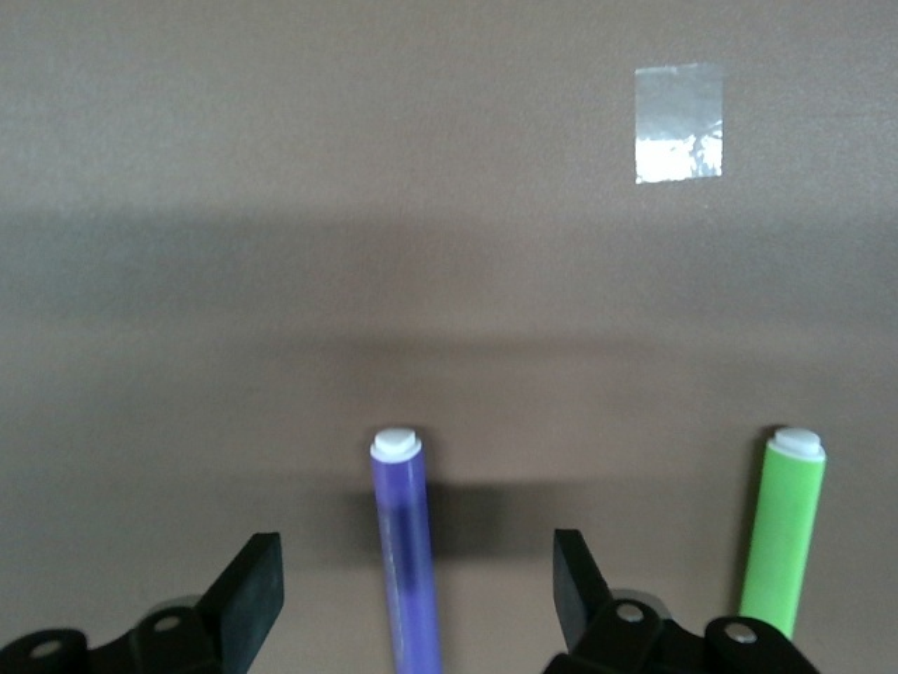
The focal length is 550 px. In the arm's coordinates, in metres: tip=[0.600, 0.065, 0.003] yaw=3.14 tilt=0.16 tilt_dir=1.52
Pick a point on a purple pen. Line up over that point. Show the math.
Purple pen: at (404, 546)
Spot straight below the gripper: (420, 540)
Gap right in the image ≈ -0.004 m
Gap up in the image ≈ -0.002 m
Image right, in the arm's axes = (cos(yaw), sin(yaw)) = (cos(3.14), sin(3.14)) = (-1.000, 0.002)
Image up, in the arm's axes = (-sin(yaw), cos(yaw)) = (-0.002, -1.000)
Move = gap right * image right + gap up * image up = -0.004 * (-1.000, 0.002) + (-0.002) * (-0.002, -1.000) = (0.004, 0.002) m
Target = tip + move = (0.600, 0.065) + (0.004, 0.002) = (0.604, 0.067) m
Distance to move = sqrt(0.004^2 + 0.002^2) = 0.004 m
Lined up to begin with (within 0.02 m)? 0.004 < 0.02, so yes
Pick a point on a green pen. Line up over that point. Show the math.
Green pen: at (783, 527)
Spot straight below the gripper: (420, 540)
Gap right in the image ≈ 0.113 m
Gap up in the image ≈ 0.002 m
Image right, in the arm's axes = (cos(yaw), sin(yaw)) = (cos(3.14), sin(3.14)) = (-1.000, 0.002)
Image up, in the arm's axes = (-sin(yaw), cos(yaw)) = (-0.002, -1.000)
Move = gap right * image right + gap up * image up = 0.113 * (-1.000, 0.002) + 0.002 * (-0.002, -1.000) = (-0.113, -0.002) m
Target = tip + move = (0.600, 0.065) + (-0.113, -0.002) = (0.487, 0.063) m
Distance to move = sqrt((-0.113)^2 + (-0.002)^2) = 0.113 m
Lined up to begin with (within 0.02 m)? 0.113 >= 0.02, so no
